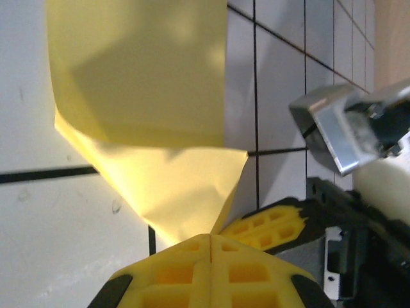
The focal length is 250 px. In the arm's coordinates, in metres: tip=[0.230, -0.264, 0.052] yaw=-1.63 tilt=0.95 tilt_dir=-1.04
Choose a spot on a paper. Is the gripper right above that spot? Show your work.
Paper: at (141, 70)
Going straight down, the gripper lands at: (141, 227)
Error right in the picture ≈ -0.001 m
Error up in the picture ≈ 0.074 m
Picture right, in the arm's axes = (cos(yaw), sin(yaw)) = (cos(-1.63), sin(-1.63)) = (-0.059, -0.998)
Picture up, in the arm's axes = (-sin(yaw), cos(yaw)) = (0.998, -0.059)
Move = error right × picture right + error up × picture up = -0.001 × (-0.059, -0.998) + 0.074 × (0.998, -0.059) = (0.074, -0.003) m
New position = tip + move = (0.230, -0.264) + (0.074, -0.003) = (0.304, -0.267) m
Length of the move = √(0.074² + (-0.003)²) = 0.074 m
Lined up (within 0.02 m)? 0.074 ≥ 0.02, so no
